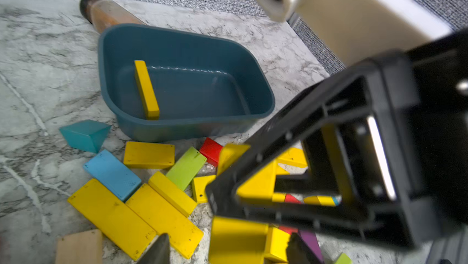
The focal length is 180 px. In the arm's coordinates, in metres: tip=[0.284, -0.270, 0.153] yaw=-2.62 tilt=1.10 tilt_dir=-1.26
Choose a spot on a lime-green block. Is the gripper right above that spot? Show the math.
Lime-green block: at (186, 168)
Going straight down, the gripper lands at: (179, 255)
Error right in the image ≈ -0.003 m
Error up in the image ≈ 0.091 m
Image right, in the arm's axes = (cos(yaw), sin(yaw)) = (cos(-2.62), sin(-2.62)) = (-0.867, -0.498)
Image up, in the arm's axes = (-sin(yaw), cos(yaw)) = (0.498, -0.867)
Move = error right · image right + error up · image up = -0.003 · (-0.867, -0.498) + 0.091 · (0.498, -0.867) = (0.048, -0.077) m
New position = tip + move = (0.284, -0.270) + (0.048, -0.077) = (0.332, -0.347) m
Length of the move = √(0.048² + (-0.077)²) = 0.091 m
Lined up (within 0.02 m)? 0.091 ≥ 0.02, so no
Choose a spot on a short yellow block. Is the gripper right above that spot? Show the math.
Short yellow block: at (146, 202)
Going straight down, the gripper lands at: (179, 255)
Error right in the image ≈ -0.043 m
Error up in the image ≈ 0.046 m
Image right, in the arm's axes = (cos(yaw), sin(yaw)) = (cos(-2.62), sin(-2.62)) = (-0.867, -0.498)
Image up, in the arm's axes = (-sin(yaw), cos(yaw)) = (0.498, -0.867)
Move = error right · image right + error up · image up = -0.043 · (-0.867, -0.498) + 0.046 · (0.498, -0.867) = (0.060, -0.018) m
New position = tip + move = (0.284, -0.270) + (0.060, -0.018) = (0.344, -0.288) m
Length of the move = √(0.060² + (-0.018)²) = 0.063 m
Lined up (within 0.02 m)? 0.063 ≥ 0.02, so no
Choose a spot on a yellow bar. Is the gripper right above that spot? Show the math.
Yellow bar: at (164, 186)
Going straight down, the gripper lands at: (179, 255)
Error right in the image ≈ -0.027 m
Error up in the image ≈ 0.061 m
Image right, in the arm's axes = (cos(yaw), sin(yaw)) = (cos(-2.62), sin(-2.62)) = (-0.867, -0.498)
Image up, in the arm's axes = (-sin(yaw), cos(yaw)) = (0.498, -0.867)
Move = error right · image right + error up · image up = -0.027 · (-0.867, -0.498) + 0.061 · (0.498, -0.867) = (0.054, -0.039) m
New position = tip + move = (0.284, -0.270) + (0.054, -0.039) = (0.338, -0.309) m
Length of the move = √(0.054² + (-0.039)²) = 0.067 m
Lined up (within 0.02 m)? 0.067 ≥ 0.02, so no
